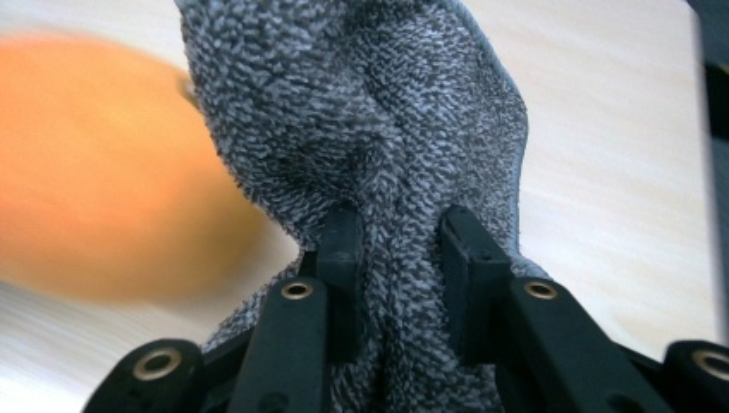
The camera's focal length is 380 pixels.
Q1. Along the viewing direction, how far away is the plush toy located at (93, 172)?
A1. 237mm or so.

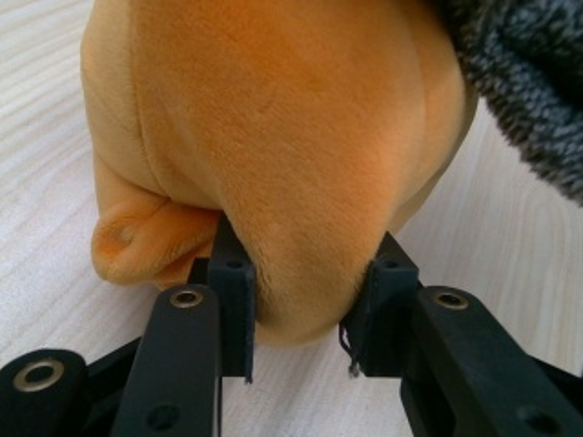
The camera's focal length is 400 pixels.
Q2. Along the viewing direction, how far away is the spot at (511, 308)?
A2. 196mm or so.

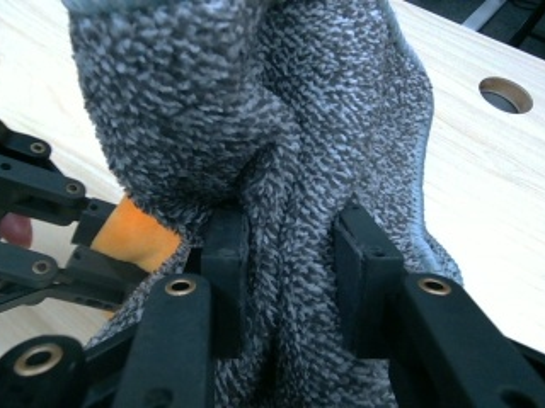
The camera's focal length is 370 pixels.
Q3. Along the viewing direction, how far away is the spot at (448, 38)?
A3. 397mm or so.

